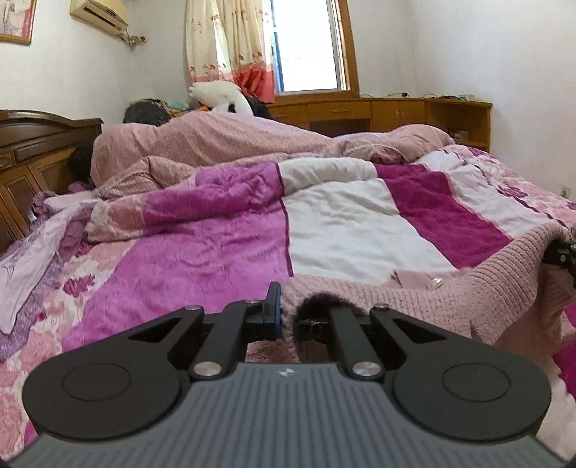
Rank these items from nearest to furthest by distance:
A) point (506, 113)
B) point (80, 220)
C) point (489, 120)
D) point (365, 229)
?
1. point (365, 229)
2. point (80, 220)
3. point (506, 113)
4. point (489, 120)

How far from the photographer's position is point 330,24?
7.561 feet

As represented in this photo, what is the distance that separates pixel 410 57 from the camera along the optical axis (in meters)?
2.383

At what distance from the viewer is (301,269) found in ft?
1.569

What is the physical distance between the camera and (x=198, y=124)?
104.4 cm

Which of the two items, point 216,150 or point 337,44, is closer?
point 216,150

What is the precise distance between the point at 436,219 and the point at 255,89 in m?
2.198

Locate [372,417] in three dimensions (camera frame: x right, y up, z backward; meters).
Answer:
(0.017, -0.039, -0.043)

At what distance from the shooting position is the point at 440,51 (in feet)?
6.321

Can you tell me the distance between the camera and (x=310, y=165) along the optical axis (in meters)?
0.742

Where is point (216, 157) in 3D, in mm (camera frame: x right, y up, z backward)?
(-287, 276, -1032)

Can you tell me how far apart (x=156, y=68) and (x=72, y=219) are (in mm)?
2365

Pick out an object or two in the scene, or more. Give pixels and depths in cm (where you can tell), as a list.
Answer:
- rumpled pink duvet (216,140): 102.9 cm
- small shiny button (436,282)
- dusty-pink rib-knit sweater (468,292)
- plush quilt (202,259): 54.7 cm

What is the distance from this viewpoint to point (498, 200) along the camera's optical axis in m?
0.565

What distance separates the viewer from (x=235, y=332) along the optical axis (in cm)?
7.9

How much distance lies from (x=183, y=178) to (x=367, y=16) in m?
2.817

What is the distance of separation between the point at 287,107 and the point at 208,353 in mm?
2447

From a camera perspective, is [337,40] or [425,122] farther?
[337,40]
